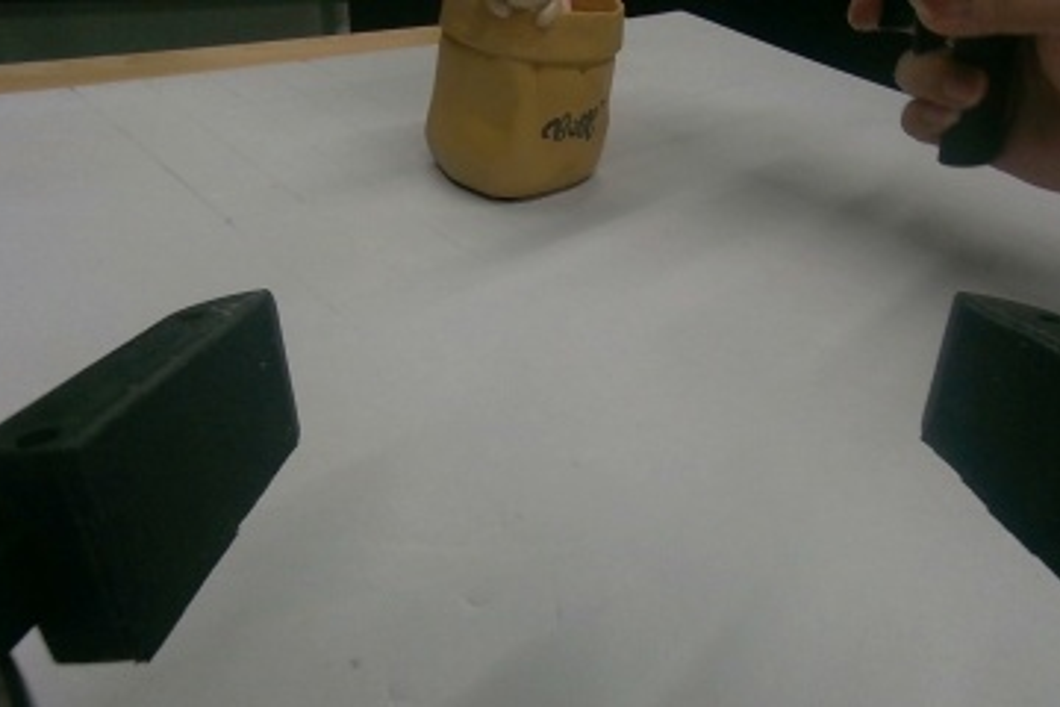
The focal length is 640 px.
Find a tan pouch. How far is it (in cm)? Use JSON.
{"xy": [522, 78], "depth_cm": 25.2}
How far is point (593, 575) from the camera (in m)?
0.15
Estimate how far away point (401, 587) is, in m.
0.14
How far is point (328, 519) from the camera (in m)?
0.15
